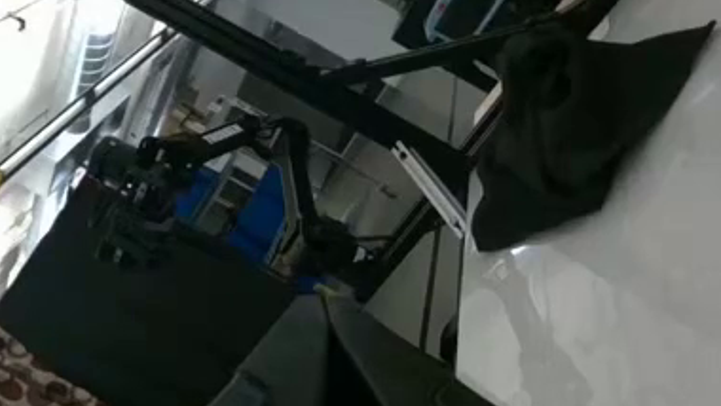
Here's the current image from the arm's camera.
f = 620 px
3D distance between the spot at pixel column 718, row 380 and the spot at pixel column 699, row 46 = 27.7 centimetres.
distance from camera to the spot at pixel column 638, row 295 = 41.9 centimetres.
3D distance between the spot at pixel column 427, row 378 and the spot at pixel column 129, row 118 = 453.0 centimetres.
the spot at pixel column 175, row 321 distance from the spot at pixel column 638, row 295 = 69.2 centimetres.
